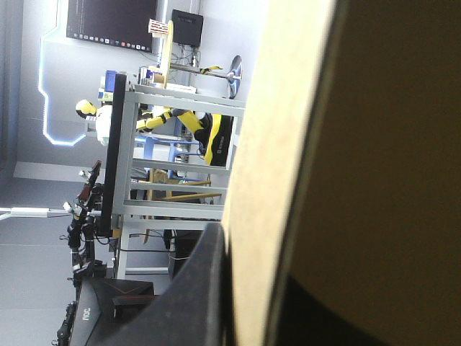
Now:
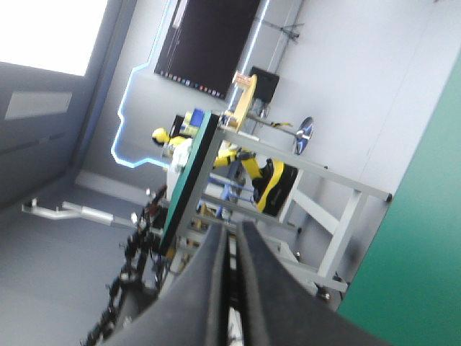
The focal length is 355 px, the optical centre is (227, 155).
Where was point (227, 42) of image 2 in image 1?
out of view
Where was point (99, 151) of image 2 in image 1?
[31, 135]
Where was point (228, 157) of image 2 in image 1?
[162, 115]
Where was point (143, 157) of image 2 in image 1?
[80, 132]
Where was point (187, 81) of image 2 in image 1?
[106, 40]
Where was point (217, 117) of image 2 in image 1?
[124, 77]
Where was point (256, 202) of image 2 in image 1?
[203, 154]
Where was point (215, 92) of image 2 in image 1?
[139, 46]
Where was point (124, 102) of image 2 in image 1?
[43, 76]
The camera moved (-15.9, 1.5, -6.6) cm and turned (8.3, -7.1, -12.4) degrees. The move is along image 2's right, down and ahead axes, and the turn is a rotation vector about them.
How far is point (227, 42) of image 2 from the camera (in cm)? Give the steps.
In image 1: out of view, so can't triangulate
Depth by eye ≈ 625.7 cm
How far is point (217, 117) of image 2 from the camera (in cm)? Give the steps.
In image 1: (124, 77)
Lens distortion: small
Corrected for the turn = (124, 77) rotated by (-8.3, 7.1, 12.4) degrees = (185, 116)
Disparity in x = 185 - 217 = -32 px
Pixels from centre = 185 - 227 = -42 px
Depth = (focal length · move right - pixels from centre · move ahead) / disparity = (355 · (-15.9) - (-42) · (-6.6)) / (-32) = (-5644.5 - 277.2) / (-32) = -5921.7 / (-32) = 185.1 cm
